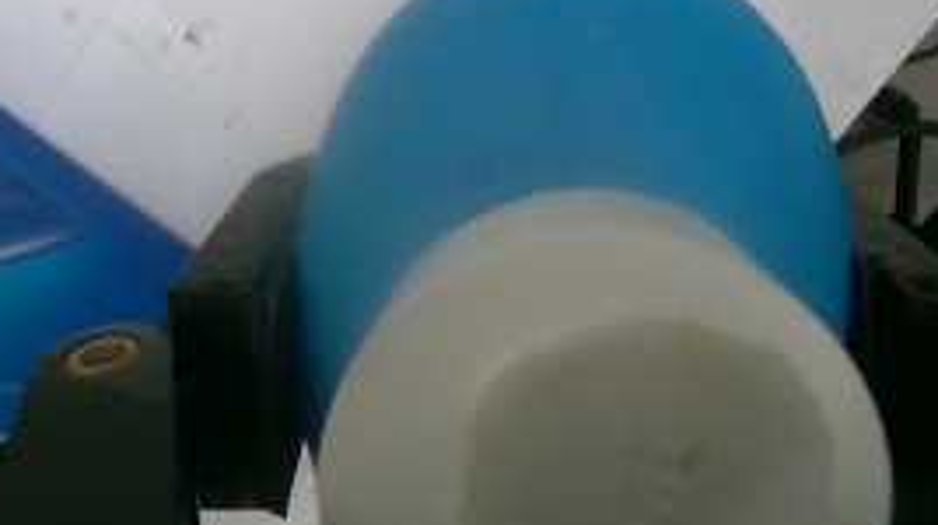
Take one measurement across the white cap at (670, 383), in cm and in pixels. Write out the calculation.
Real span: about 3.8 cm
Opposite edges: (344, 383), (862, 383)
Span in the image = 862 - 344 = 518 px
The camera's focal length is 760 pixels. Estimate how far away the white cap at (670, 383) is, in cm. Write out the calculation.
Distance = focal length * real span / span in the image = 760 * 3.8 / 518 = 5.6 cm
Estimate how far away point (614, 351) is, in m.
0.053
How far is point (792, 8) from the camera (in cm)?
32.6
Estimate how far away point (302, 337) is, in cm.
8.3
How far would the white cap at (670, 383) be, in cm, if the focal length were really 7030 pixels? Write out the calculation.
Distance = focal length * real span / span in the image = 7030 * 3.8 / 518 = 51.6 cm
